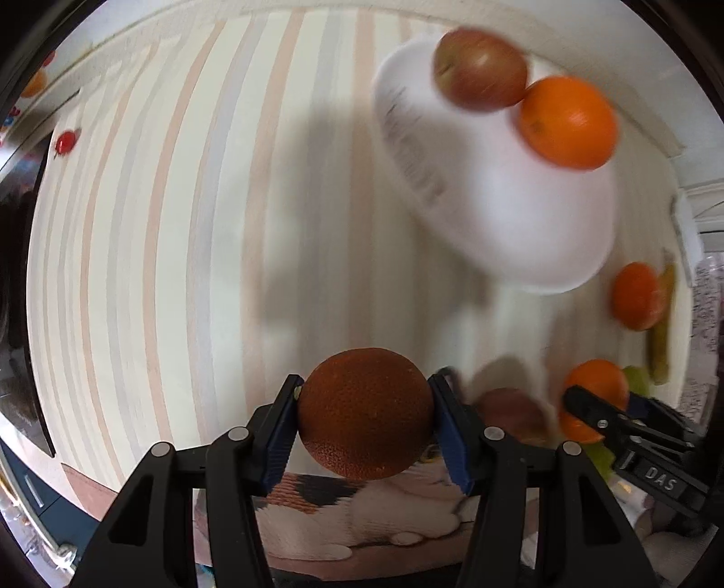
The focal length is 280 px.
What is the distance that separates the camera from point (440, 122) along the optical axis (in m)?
0.153

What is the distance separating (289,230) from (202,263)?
0.196ft

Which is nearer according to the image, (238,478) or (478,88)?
(238,478)

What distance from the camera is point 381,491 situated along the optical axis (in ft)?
0.549

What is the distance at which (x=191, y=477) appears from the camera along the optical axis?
6.1cm

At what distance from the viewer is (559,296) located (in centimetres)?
17.5

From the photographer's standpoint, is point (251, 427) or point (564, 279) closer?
point (251, 427)

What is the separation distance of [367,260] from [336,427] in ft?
0.320

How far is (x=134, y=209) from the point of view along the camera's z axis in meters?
0.140

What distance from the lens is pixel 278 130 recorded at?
14.9 centimetres

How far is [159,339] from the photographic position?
0.148m

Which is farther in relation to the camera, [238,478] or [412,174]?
[412,174]

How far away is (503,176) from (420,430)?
17.2 cm

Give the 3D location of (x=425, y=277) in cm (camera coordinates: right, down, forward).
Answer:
(3.7, -1.8, 16.4)

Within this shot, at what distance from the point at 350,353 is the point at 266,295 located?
0.074 meters

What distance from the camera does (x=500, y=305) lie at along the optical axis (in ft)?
0.557

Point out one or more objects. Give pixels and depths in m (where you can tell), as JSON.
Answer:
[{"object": "orange", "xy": [568, 122], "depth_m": 0.105}, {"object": "red apple", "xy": [480, 68]}, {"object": "dark brown-red round fruit", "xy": [364, 414], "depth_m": 0.093}, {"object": "white plate", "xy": [521, 217], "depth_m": 0.164}]

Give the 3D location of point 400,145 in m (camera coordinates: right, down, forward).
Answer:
(0.021, -0.092, 0.138)
